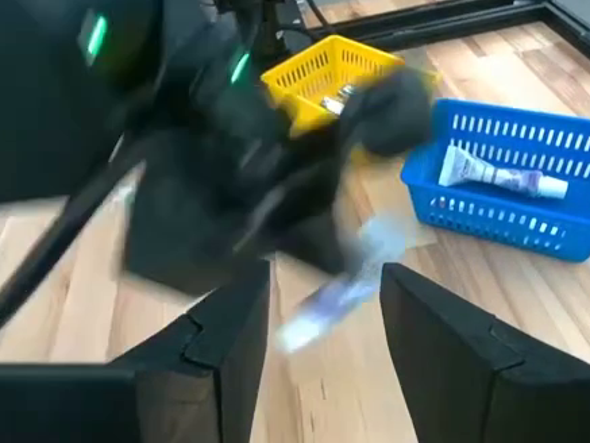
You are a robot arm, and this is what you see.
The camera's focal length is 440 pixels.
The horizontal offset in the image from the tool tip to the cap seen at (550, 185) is 20 cm to the right.
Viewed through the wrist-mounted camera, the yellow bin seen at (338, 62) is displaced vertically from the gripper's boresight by 3 cm up.
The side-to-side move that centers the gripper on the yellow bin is 4 cm to the right.
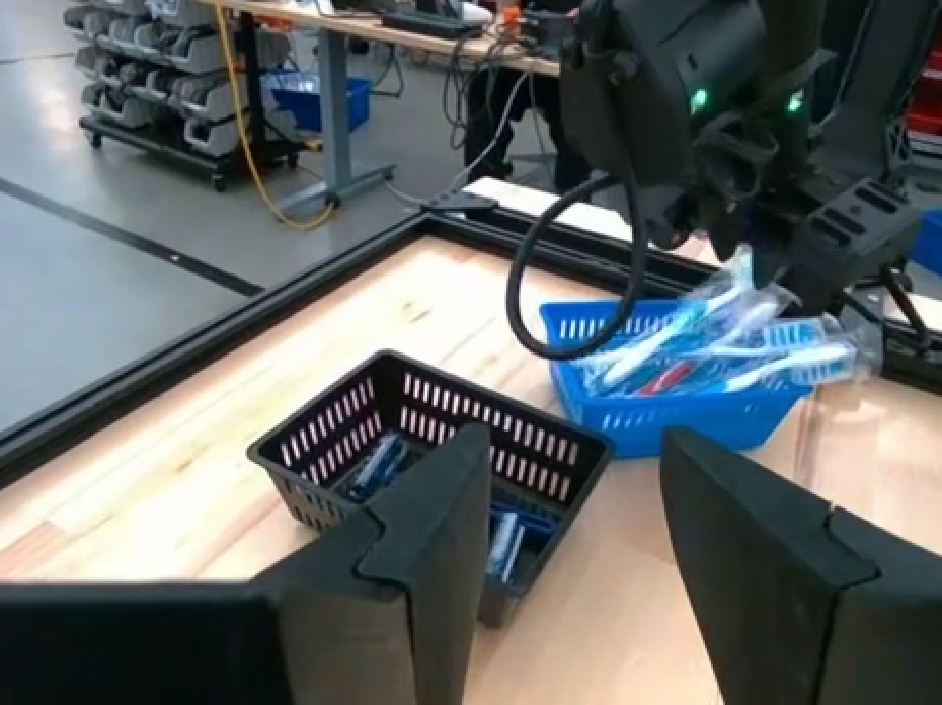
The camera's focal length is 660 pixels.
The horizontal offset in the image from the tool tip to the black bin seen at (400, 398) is 8 cm to the left.
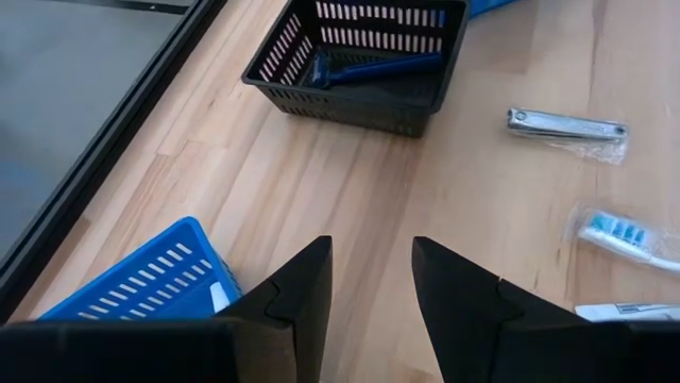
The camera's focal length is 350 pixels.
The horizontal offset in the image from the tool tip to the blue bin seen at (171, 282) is 13 cm to the left.
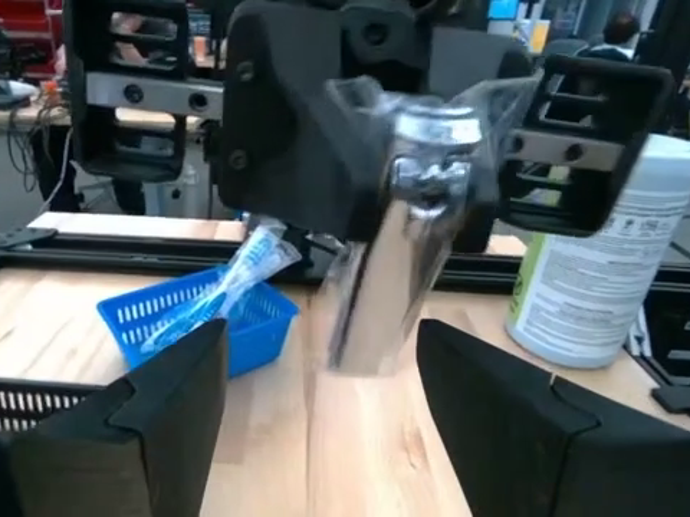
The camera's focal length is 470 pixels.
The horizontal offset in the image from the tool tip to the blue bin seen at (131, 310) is 16 cm to the left.
